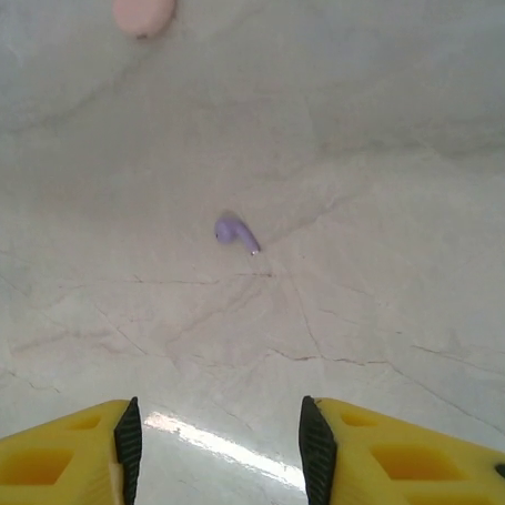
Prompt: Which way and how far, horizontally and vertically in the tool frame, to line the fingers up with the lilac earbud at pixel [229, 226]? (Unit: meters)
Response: right 0.008 m, down 0.035 m

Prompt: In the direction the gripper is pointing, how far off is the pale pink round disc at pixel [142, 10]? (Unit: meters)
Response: about 0.286 m

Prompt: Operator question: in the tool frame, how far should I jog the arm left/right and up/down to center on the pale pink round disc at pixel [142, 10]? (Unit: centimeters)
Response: left 5.3 cm, up 9.4 cm

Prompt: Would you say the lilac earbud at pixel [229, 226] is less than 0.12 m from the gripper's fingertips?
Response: no

